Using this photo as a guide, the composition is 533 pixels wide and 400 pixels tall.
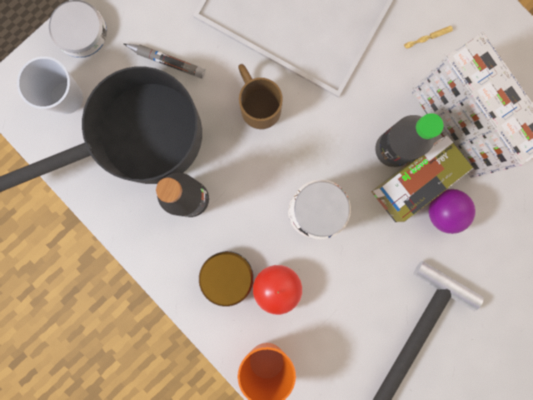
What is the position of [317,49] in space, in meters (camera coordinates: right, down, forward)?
(0.083, -0.243, 1.014)

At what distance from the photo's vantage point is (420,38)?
1.011m

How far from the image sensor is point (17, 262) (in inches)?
72.17

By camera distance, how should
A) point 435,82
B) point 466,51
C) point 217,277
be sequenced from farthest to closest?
point 217,277
point 435,82
point 466,51

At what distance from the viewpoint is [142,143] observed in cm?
100.6

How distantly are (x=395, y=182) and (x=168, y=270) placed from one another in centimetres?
38.0

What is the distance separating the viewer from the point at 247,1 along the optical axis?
1.017 meters

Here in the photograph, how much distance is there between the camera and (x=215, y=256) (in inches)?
38.08

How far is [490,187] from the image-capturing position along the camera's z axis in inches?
39.62

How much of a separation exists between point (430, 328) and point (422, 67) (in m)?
0.416

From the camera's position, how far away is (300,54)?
3.324 ft

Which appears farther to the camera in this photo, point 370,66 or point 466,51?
point 370,66

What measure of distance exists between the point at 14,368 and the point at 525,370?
1427mm

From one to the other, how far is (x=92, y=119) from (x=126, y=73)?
0.290ft

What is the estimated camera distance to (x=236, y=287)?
3.164 feet

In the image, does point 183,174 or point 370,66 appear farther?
point 370,66

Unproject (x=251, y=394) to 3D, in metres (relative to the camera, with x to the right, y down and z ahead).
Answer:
(-0.021, 0.281, 0.905)
